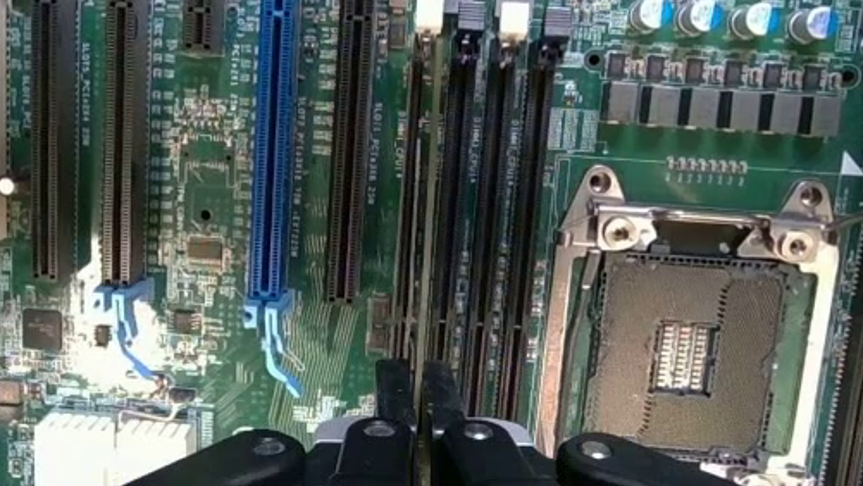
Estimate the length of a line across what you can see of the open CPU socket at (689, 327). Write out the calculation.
Actual size ≈ 7.8 cm
Edge pixels: (547, 312), (826, 343)
Size in pixels = √((826 - 547)² + (343 - 312)²) = 281 px
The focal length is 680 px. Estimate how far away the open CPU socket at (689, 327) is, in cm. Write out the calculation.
Distance from the camera = focal length × actual size / size in pixels = 680 × 7.8 / 281 = 18.9 cm
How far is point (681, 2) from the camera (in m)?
0.18
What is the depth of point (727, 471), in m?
0.19
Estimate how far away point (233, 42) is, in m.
0.19
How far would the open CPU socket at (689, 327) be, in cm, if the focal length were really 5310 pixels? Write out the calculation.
Distance from the camera = focal length × actual size / size in pixels = 5310 × 7.8 / 281 = 147.4 cm
